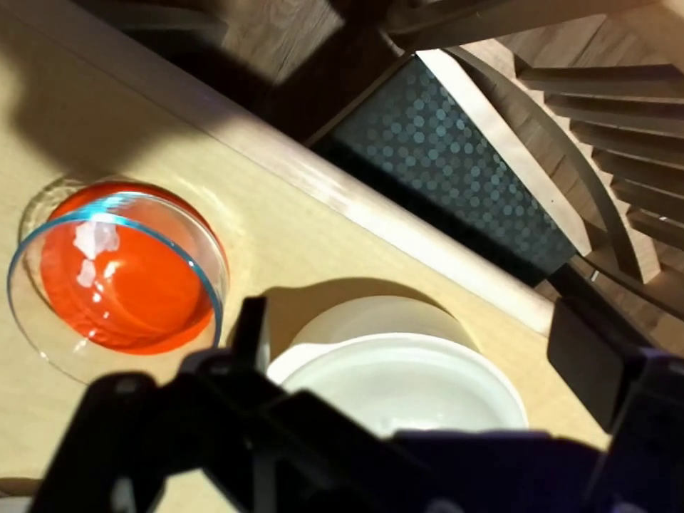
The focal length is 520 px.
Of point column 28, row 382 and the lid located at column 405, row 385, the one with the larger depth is point column 28, row 382.
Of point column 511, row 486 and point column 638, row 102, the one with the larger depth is point column 638, row 102.
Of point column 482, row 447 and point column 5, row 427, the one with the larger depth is point column 5, row 427.
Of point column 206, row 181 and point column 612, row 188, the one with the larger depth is point column 612, row 188.
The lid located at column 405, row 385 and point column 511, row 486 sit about 0.264 metres from each other.
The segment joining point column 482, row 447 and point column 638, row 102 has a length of 0.477 metres.
